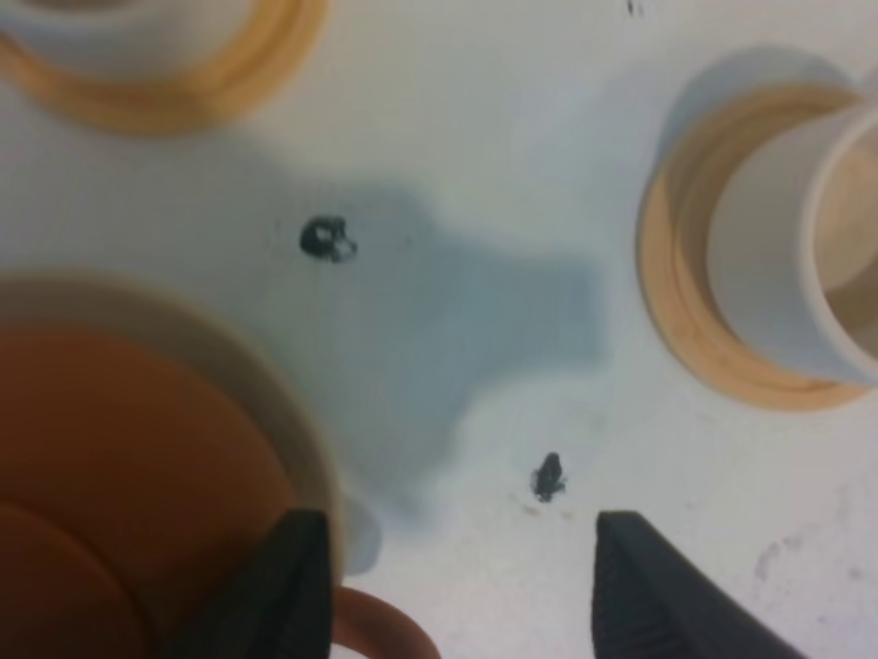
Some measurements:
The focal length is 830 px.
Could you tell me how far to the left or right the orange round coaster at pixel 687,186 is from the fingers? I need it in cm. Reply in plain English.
Approximately 4.9 cm right.

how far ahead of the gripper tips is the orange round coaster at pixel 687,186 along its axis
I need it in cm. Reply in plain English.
Still 7.7 cm.

